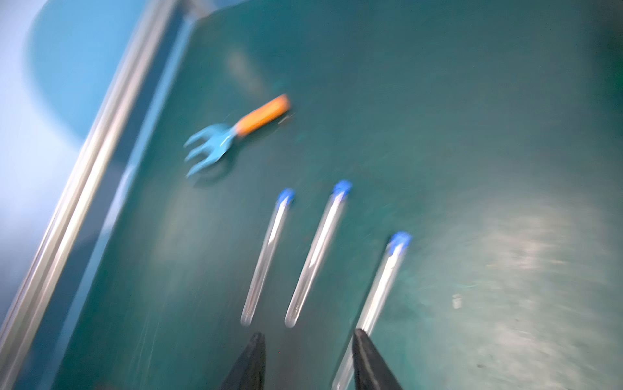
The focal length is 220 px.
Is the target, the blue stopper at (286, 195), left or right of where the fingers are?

Pretty sure it's left.

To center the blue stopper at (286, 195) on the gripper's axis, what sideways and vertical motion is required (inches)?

Move 1.1 in to the left and 1.1 in down.

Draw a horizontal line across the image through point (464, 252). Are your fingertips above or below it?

In the image, the fingertips are below point (464, 252).

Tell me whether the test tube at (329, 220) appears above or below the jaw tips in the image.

The test tube at (329, 220) appears above the jaw tips in the image.

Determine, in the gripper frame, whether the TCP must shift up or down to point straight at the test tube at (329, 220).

In the gripper frame, the vertical direction toward the test tube at (329, 220) is down.

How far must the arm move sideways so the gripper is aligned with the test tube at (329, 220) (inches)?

Just about 1.1 in to the right.

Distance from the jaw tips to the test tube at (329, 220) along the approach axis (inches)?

6.7 in in the pointing direction.

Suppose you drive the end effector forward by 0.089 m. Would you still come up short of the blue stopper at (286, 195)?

Yes

